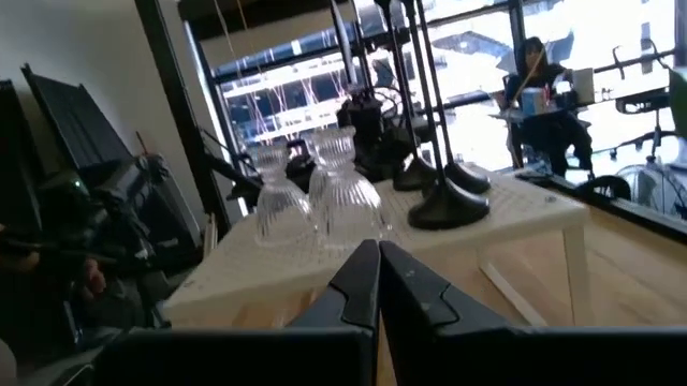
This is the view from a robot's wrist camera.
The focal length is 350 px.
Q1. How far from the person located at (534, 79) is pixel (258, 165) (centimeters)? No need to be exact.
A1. Approximately 269 cm.

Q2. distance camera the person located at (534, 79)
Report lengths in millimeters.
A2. Depth: 2480 mm.

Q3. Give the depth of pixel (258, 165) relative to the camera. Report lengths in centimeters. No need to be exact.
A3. Looks like 32 cm.

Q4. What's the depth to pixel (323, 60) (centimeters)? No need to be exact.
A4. Somewhere near 358 cm.

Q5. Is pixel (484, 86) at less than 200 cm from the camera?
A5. No.

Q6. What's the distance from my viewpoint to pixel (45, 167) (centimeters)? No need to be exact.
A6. About 233 cm from the camera.

